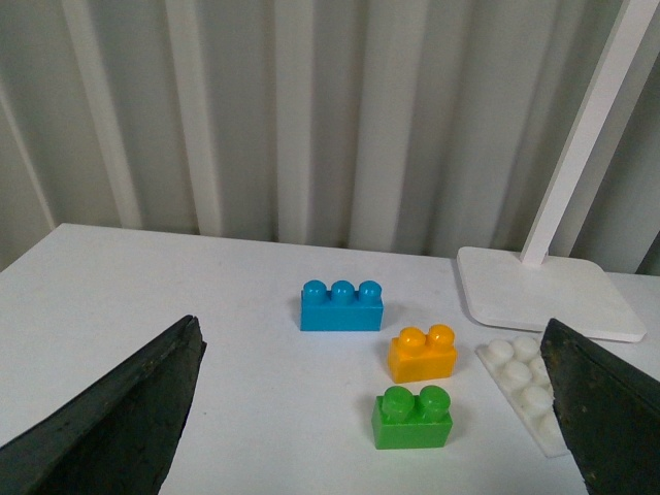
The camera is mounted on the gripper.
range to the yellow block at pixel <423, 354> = 42 centimeters
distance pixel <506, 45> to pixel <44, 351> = 68 centimeters
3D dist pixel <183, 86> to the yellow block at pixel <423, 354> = 48 centimeters
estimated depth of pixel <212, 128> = 60 centimeters
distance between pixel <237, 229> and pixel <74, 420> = 68 centimeters
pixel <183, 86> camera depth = 58 centimeters
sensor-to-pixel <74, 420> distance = 6 centimeters
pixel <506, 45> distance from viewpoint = 54 centimeters
